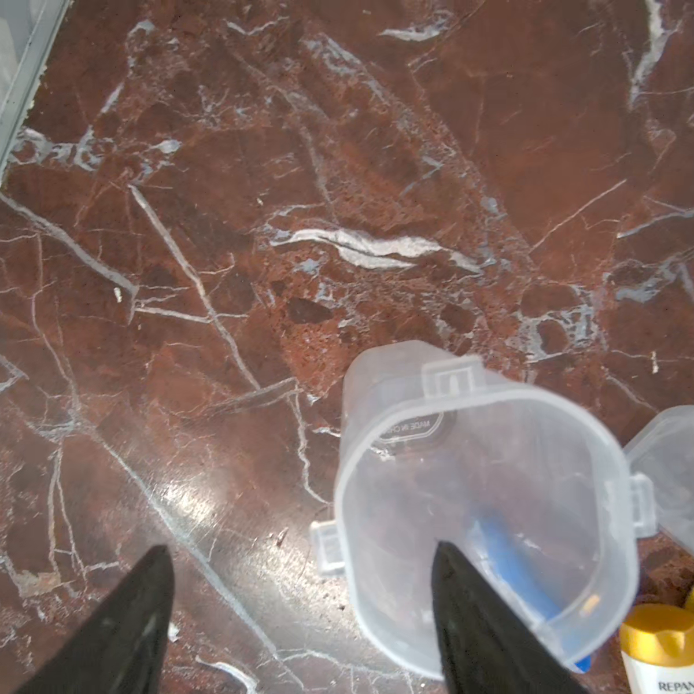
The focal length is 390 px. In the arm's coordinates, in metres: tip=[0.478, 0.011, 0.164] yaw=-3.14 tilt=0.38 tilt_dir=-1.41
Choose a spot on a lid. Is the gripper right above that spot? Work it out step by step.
Lid: pixel (659, 632)
Where the gripper would land: (315, 406)
Gap right in the picture ≈ 0.200 m
Gap up in the picture ≈ -0.117 m
Picture right, in the arm's axes = (cos(yaw), sin(yaw)) = (cos(-3.14), sin(-3.14)) = (-1.000, -0.002)
Picture up, in the arm's axes = (-sin(yaw), cos(yaw)) = (0.002, -1.000)
Move = gap right * picture right + gap up * picture up = 0.200 * (-1.000, -0.002) + (-0.117) * (0.002, -1.000) = (-0.200, 0.117) m
New position = tip + move = (0.478, 0.011) + (-0.200, 0.117) = (0.278, 0.128) m
Distance to move = sqrt((-0.200)^2 + 0.117^2) = 0.232 m
Lined up (within 0.02 m)? 0.232 >= 0.02, so no
